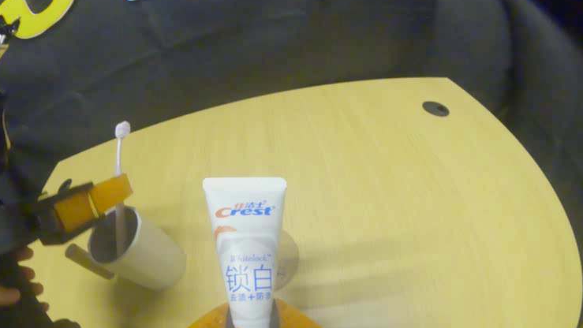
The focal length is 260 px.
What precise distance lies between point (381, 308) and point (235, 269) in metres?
0.185

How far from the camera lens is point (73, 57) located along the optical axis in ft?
1.341

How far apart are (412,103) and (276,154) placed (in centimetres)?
30.5

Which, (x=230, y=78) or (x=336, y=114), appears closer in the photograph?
(x=336, y=114)

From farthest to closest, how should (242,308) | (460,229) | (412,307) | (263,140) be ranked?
(263,140) > (460,229) > (412,307) > (242,308)

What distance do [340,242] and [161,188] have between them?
0.298 m

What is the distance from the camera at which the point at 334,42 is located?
0.492 meters

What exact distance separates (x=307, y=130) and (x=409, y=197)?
215 millimetres

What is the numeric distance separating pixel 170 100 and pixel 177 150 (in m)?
0.203

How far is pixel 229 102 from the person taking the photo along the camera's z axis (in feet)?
1.907

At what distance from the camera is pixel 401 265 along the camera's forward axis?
0.770 ft

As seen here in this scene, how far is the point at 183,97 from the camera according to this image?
1.846 ft

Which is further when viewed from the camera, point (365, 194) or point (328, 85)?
point (328, 85)

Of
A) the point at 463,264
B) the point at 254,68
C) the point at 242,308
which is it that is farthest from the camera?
the point at 254,68

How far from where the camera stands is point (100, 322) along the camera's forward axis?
19.8cm

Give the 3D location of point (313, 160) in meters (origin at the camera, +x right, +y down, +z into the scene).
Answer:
(0.033, -0.006, 0.375)

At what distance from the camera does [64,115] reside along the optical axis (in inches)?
19.84

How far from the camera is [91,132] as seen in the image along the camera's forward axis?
22.41 inches

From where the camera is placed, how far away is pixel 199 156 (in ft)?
1.397

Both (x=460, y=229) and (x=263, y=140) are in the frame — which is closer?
(x=460, y=229)

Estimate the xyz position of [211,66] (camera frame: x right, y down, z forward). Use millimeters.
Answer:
(-169, -258, 516)

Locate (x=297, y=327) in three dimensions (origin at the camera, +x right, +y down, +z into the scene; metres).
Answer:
(0.006, 0.086, 0.095)

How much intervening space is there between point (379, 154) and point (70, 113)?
78.1 centimetres
